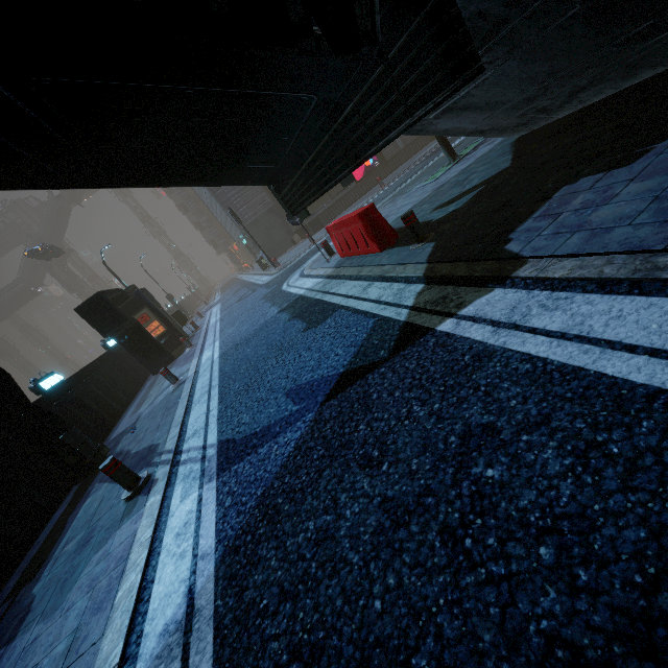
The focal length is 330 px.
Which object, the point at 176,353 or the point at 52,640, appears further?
the point at 176,353

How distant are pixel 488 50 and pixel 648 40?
2.12 meters

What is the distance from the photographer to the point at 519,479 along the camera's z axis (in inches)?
67.5

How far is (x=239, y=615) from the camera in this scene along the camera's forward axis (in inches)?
82.9

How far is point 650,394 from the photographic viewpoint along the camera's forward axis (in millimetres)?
1652

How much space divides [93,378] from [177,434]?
26.3ft

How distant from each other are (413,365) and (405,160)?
899 inches

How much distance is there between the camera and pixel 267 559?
7.63 feet

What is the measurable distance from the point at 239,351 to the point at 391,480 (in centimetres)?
650

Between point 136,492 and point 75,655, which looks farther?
point 136,492

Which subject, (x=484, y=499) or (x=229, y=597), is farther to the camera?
(x=229, y=597)

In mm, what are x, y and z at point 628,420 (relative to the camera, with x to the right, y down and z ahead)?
(1430, 418, 1620)

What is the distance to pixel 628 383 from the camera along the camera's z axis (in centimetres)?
176

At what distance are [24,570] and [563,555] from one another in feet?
24.4

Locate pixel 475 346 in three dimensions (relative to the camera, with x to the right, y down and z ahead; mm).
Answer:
(1175, 100, 2775)

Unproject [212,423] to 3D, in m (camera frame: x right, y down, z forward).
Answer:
(-1.90, 1.40, 5.23)

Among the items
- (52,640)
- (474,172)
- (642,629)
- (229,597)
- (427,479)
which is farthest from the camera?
(474,172)

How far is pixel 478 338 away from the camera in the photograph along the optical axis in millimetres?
2826

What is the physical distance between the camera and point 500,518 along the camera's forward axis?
1.63 metres

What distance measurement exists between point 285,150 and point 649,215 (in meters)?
3.93

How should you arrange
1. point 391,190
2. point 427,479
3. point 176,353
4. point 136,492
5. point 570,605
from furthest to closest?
point 176,353 > point 391,190 > point 136,492 > point 427,479 > point 570,605

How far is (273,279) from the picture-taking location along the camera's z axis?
15812mm

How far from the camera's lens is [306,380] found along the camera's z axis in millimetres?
4320
